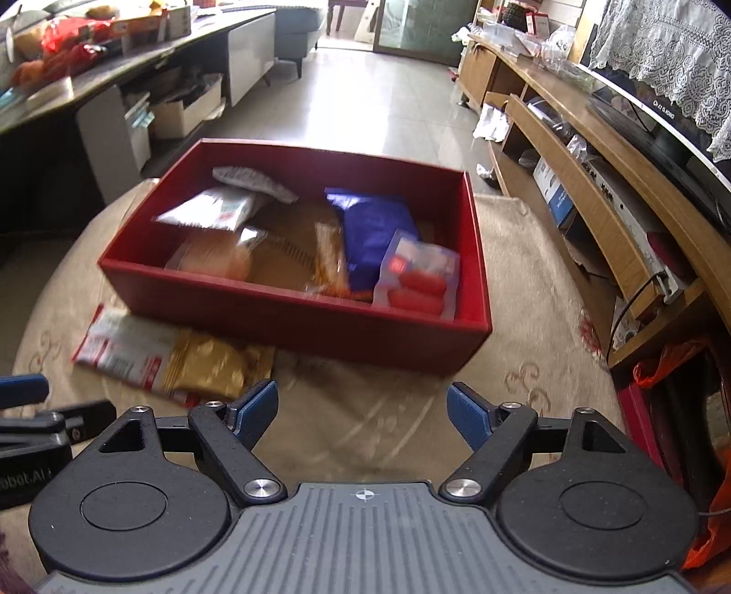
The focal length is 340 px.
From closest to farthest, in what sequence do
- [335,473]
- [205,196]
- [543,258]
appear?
[335,473] → [205,196] → [543,258]

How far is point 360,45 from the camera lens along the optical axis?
82.36 inches

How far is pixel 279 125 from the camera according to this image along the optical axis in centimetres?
102.0

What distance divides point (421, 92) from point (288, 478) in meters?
1.777

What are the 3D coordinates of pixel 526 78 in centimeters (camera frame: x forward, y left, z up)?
(61.1, -38.7, 54.9)

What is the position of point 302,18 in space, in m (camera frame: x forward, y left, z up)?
(1.119, 0.285, 1.324)

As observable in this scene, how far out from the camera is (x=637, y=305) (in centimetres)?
33.3

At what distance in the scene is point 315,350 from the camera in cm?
24.0

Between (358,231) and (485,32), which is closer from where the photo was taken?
(358,231)

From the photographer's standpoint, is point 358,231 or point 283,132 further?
point 283,132

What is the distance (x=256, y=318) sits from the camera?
215 mm

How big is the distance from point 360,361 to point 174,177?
238mm

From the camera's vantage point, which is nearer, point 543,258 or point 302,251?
point 302,251

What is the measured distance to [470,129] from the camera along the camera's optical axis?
1.225 m

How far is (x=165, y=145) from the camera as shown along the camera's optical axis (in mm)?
665

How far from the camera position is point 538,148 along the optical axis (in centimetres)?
59.7

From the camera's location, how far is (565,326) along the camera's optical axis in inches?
11.40

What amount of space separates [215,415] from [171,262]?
0.632 ft

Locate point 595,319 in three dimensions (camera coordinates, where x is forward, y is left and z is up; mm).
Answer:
(513, -416, -20)

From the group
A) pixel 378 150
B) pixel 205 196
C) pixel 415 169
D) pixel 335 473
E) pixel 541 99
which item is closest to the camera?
pixel 335 473

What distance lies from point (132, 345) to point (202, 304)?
81mm

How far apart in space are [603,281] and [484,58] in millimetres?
1025

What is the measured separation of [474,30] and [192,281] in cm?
192.0
